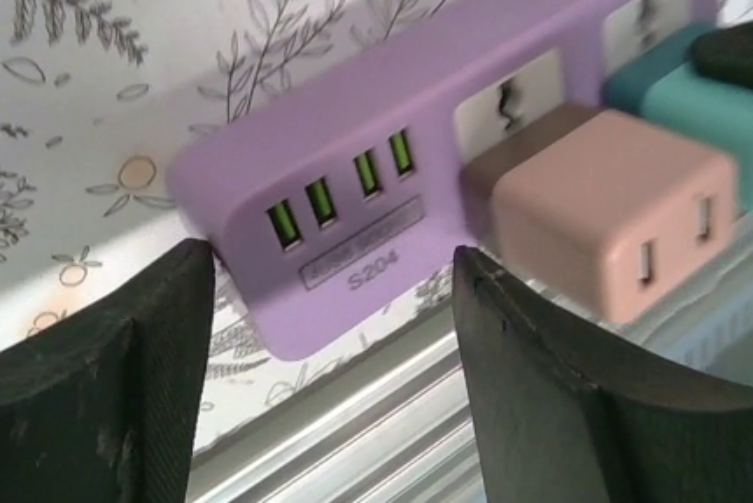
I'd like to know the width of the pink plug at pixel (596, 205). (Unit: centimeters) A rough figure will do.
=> 5
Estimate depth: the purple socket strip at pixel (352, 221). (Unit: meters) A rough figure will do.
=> 0.15
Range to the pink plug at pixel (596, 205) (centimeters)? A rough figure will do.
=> 14
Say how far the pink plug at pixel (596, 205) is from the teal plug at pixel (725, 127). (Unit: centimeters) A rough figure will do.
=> 4
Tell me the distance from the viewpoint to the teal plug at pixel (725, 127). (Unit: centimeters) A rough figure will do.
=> 15
